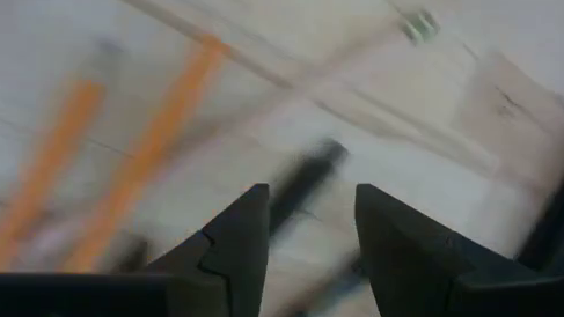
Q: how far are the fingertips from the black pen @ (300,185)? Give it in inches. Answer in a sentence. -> Measured from the fingertips, the black pen @ (300,185) is 2.1 in away.
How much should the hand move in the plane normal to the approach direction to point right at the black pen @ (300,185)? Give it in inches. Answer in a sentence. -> It's 0.1 in to the left and 0.9 in down in the gripper's frame.
